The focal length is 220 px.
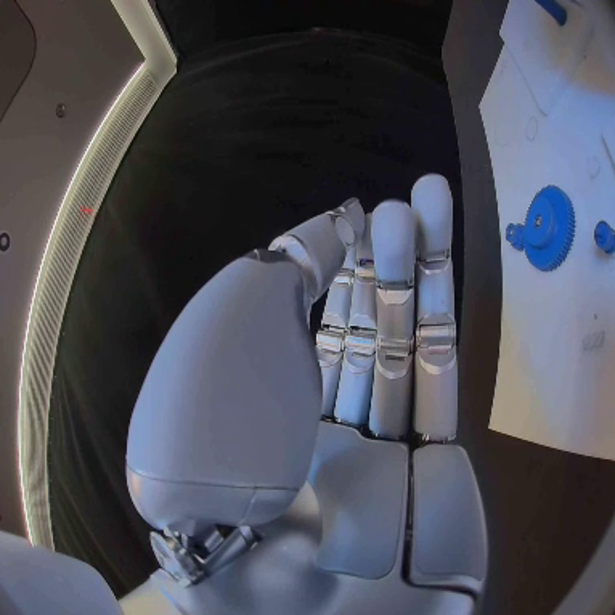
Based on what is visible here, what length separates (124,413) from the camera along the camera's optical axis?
0.484 metres

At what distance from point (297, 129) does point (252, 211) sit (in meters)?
0.261

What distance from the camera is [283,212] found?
539mm

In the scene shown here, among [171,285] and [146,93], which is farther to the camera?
[146,93]

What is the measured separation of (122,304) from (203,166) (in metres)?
0.464

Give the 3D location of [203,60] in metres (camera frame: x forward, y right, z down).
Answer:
(0.803, -0.557, -1.088)

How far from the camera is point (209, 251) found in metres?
0.554

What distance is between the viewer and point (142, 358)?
1.695ft

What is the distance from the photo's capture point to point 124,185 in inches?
27.09

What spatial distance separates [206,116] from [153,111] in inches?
18.98

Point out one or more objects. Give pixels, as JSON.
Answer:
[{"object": "gear", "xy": [549, 225]}]

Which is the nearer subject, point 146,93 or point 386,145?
point 386,145

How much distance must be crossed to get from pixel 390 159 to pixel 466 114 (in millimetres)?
246

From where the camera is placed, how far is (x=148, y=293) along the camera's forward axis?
1.827 feet

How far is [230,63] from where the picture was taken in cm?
73.4

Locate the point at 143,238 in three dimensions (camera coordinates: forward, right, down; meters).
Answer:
(0.604, -0.562, -0.186)

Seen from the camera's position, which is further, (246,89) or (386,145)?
(246,89)

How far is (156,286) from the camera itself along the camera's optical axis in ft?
1.830
